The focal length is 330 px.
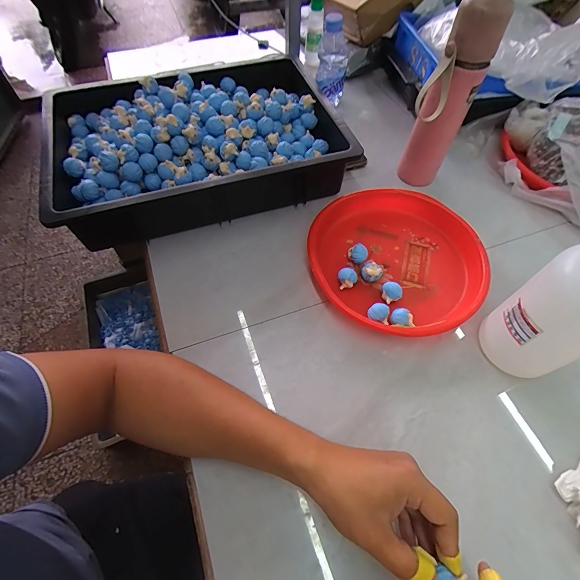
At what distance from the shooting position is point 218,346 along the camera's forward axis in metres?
0.437

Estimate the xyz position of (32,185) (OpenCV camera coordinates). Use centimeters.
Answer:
(-120.2, -49.0, 154.9)

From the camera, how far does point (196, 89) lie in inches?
22.45

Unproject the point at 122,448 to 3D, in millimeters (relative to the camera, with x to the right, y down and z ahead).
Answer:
(-511, 484, 1013)

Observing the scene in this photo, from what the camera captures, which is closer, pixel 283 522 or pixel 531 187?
pixel 283 522

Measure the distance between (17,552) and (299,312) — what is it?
0.354m

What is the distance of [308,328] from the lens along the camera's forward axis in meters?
0.451

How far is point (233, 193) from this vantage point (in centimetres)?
47.5

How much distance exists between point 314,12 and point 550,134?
53.3 centimetres

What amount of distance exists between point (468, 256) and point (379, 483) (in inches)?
13.89

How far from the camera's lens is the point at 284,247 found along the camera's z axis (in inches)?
20.29

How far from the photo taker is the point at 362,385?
412 mm

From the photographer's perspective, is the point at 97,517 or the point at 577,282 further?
the point at 97,517

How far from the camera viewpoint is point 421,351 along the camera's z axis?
433 millimetres

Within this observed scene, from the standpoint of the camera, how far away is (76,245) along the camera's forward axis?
1387 millimetres

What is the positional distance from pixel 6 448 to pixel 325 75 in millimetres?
717

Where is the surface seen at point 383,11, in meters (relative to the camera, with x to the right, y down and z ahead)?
(0.195, -0.582, 0.693)

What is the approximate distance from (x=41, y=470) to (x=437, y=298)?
118.0 centimetres

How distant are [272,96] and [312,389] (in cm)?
49.0

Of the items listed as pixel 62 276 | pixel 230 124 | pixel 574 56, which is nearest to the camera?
pixel 230 124

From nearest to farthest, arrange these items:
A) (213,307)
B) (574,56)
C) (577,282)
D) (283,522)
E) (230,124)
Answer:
(577,282)
(283,522)
(213,307)
(230,124)
(574,56)

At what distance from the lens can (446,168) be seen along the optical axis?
606 mm
